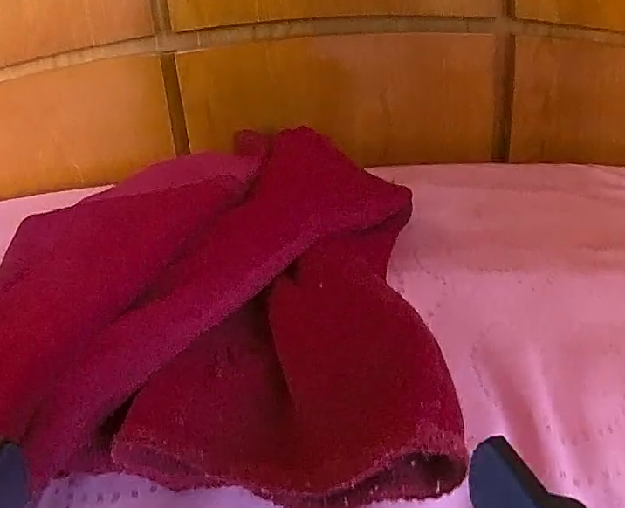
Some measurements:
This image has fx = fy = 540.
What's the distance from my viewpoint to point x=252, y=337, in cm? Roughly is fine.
Approximately 25 cm.

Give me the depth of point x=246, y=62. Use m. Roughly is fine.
Maybe 0.56 m.

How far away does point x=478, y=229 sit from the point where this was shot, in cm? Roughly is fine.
About 42 cm from the camera.

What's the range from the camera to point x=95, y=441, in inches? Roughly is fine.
Close to 8 in.

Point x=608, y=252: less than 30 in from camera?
Yep

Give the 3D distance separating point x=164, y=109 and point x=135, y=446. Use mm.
Roughly 482 mm.

